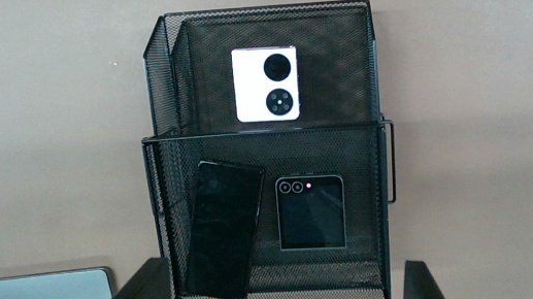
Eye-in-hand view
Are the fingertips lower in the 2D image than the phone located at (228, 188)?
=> yes
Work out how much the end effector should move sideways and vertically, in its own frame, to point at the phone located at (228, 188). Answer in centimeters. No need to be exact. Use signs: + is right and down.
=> [-8, 4]
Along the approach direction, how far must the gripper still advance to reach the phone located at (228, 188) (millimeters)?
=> 265
